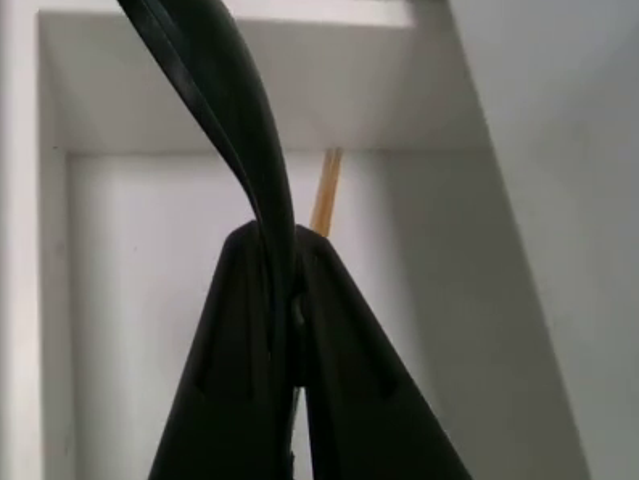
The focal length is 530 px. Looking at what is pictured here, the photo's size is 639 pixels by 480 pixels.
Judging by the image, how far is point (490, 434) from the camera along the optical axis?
37.5 centimetres

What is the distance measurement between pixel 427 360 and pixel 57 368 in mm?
251

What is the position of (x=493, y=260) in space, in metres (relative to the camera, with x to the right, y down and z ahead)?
(0.130, 0.016, 0.422)

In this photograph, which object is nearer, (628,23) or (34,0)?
(628,23)

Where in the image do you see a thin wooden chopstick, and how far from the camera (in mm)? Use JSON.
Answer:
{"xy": [329, 192], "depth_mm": 397}

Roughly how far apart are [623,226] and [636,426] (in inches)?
2.46

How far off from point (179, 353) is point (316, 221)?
0.14 metres

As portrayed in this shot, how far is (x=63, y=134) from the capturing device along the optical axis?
0.32 metres

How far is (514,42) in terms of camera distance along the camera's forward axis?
0.22 meters

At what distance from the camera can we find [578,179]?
19.2cm

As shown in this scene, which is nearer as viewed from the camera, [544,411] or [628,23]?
[628,23]

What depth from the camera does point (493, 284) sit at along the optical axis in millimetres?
415

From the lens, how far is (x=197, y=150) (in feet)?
1.23

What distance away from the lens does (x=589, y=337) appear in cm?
18.9

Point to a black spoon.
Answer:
(210, 86)

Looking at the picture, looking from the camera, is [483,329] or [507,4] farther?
[483,329]

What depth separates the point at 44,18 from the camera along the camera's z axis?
0.774 feet

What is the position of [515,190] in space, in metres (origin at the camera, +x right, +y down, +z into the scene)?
(0.076, -0.019, 0.219)

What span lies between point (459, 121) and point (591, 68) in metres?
0.22
